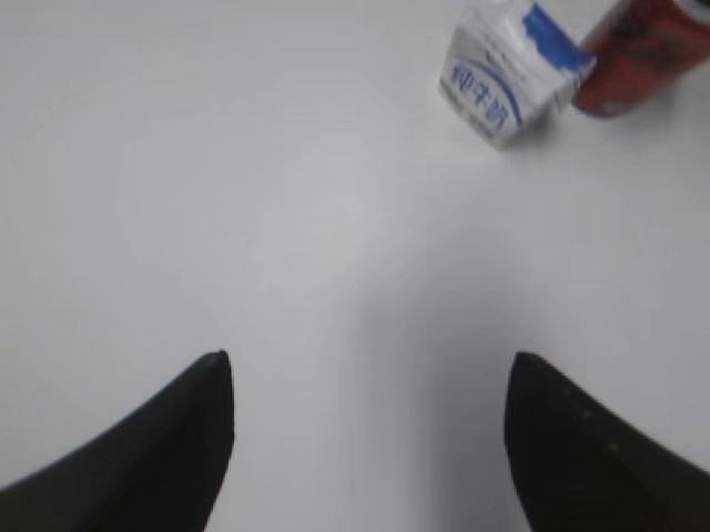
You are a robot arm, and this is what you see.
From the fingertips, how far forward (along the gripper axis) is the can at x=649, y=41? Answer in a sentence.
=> The approach depth from the fingertips to the can at x=649, y=41 is about 182 mm.
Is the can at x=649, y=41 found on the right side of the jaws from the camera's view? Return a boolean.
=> True
